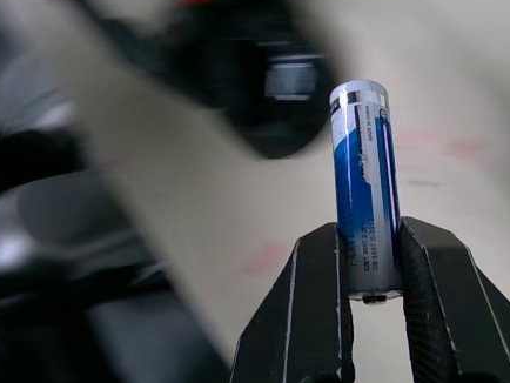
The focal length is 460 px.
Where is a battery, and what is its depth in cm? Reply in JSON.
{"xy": [362, 188], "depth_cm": 9.7}
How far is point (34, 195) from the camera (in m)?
0.39
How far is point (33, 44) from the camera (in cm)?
26.2
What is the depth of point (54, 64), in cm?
25.4
